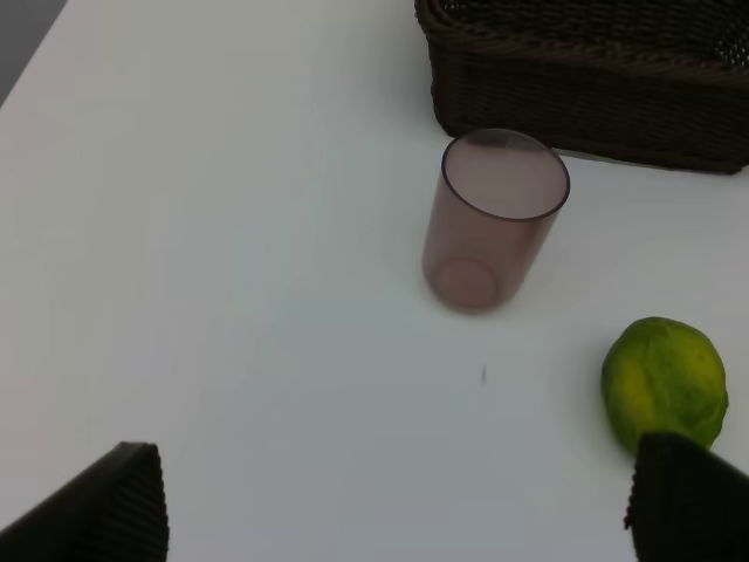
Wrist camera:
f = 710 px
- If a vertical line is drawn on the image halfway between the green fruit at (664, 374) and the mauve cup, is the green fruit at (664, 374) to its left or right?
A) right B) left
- A) right
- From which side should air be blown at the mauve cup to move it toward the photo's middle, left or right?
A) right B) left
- A) right
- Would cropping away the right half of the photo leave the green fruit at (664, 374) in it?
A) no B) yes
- A) no
